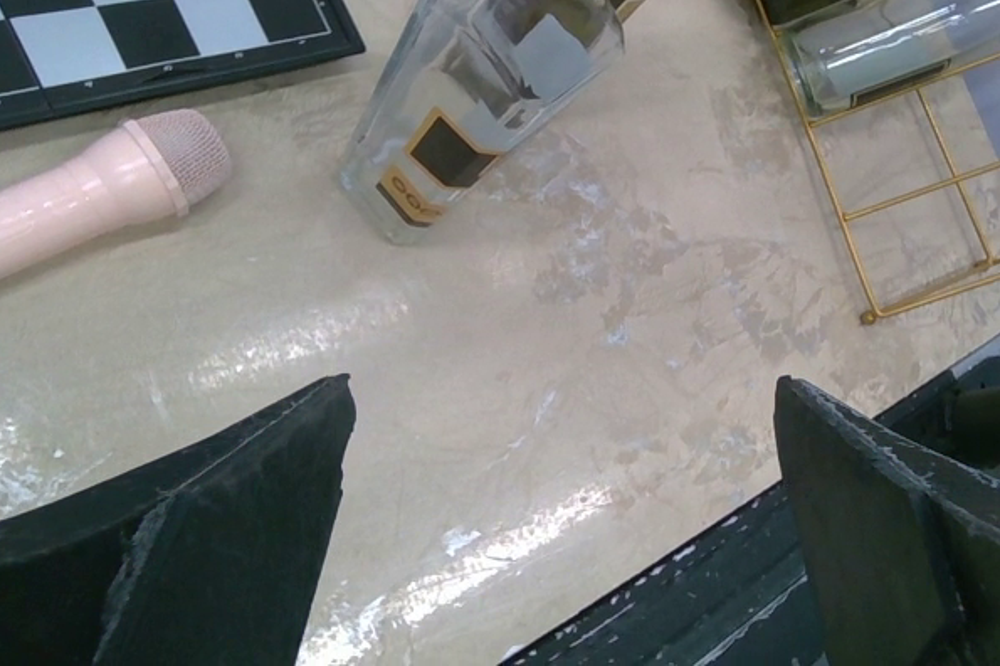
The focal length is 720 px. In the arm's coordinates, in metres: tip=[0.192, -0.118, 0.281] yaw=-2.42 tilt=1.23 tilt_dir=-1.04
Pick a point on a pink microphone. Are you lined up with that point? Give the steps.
Pink microphone: at (157, 165)
Where the gripper would land if lowered vertically: (324, 464)
Error right in the picture: about -0.097 m
Error up in the picture: about 0.124 m
Picture right, in the arm's axes = (cos(yaw), sin(yaw)) = (cos(-2.42), sin(-2.42)) = (-0.751, -0.661)
Picture up, in the arm's axes = (-sin(yaw), cos(yaw)) = (0.661, -0.751)
Move = error right * picture right + error up * picture up = -0.097 * (-0.751, -0.661) + 0.124 * (0.661, -0.751) = (0.155, -0.029) m
Target = tip + move = (0.192, -0.118) + (0.155, -0.029) = (0.347, -0.147) m
Length of the move = sqrt(0.155^2 + (-0.029)^2) = 0.158 m
Lined up (within 0.02 m)? 0.158 >= 0.02, so no
